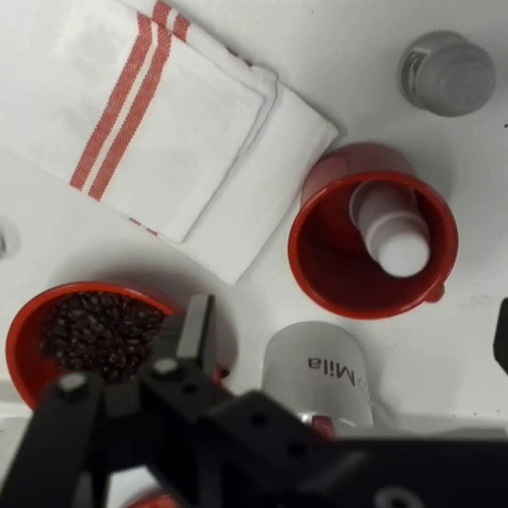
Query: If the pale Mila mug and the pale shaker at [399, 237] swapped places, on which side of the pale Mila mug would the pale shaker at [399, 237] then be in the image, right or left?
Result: left
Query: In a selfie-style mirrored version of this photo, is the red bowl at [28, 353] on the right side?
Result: yes
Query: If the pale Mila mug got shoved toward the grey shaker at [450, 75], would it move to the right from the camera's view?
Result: yes
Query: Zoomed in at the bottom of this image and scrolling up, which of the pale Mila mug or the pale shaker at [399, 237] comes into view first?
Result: the pale Mila mug
